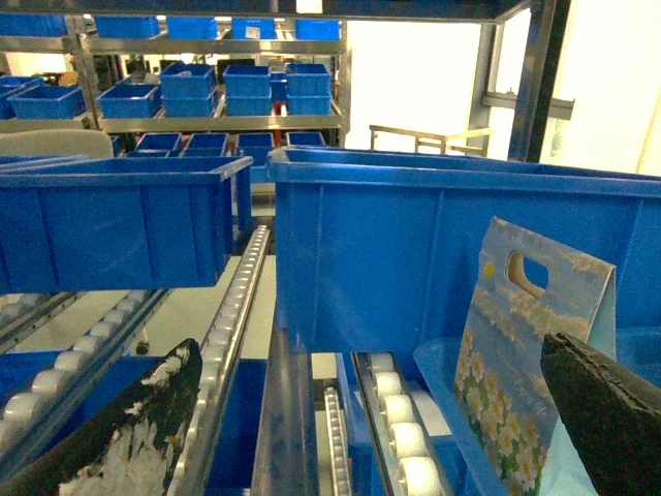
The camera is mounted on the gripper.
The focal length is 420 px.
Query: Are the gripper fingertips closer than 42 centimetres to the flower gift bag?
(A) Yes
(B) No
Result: (A)
